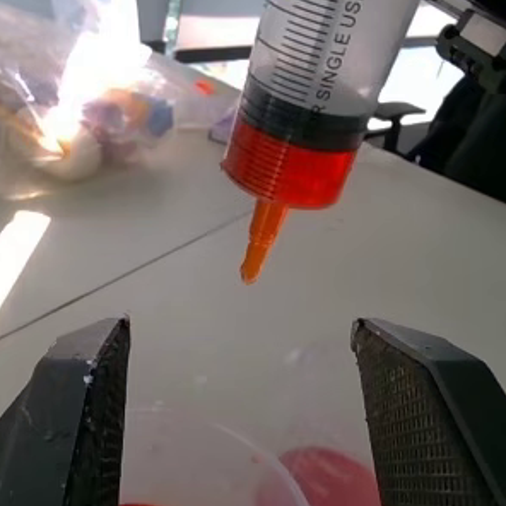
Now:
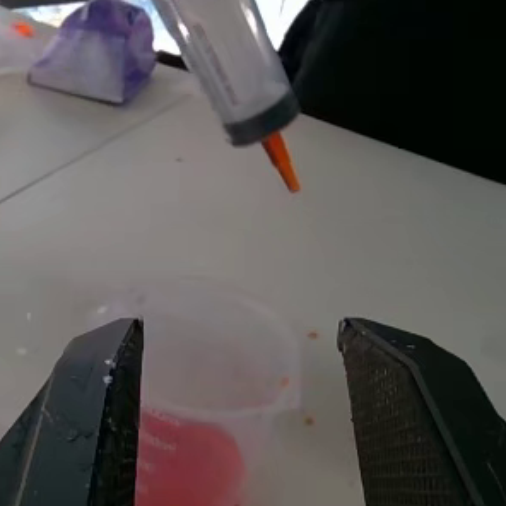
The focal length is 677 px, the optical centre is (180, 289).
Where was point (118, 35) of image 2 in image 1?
hidden
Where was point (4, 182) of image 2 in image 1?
[188, 228]
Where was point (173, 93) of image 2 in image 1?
hidden
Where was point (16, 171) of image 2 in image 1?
[198, 220]
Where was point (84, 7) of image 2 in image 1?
hidden
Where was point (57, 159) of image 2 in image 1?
[233, 212]
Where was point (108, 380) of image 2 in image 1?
on the gripper
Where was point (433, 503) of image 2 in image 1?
on the gripper
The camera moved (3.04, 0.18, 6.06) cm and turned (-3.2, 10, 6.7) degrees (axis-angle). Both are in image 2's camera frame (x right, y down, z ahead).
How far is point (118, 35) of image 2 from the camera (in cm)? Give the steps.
In image 1: hidden, so can't triangulate
Depth by eye ≈ 65.1 cm
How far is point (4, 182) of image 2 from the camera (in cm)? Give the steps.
In image 1: (188, 228)
Lens distortion: small
Corrected for the turn = (188, 228) rotated by (3.2, -10, -6.7) degrees = (59, 195)
Shift in x = 59 - 4 = 55 px
Pixels from centre = 59 - 180 = -121 px
Depth = (focal length × move right - pixels from centre × move ahead) / shift = (677 × 3.04 - (-121) × 6.06) / 55 = (2058.08 - (-733.26)) / 55 = 2791.34 / 55 = 50.8 cm
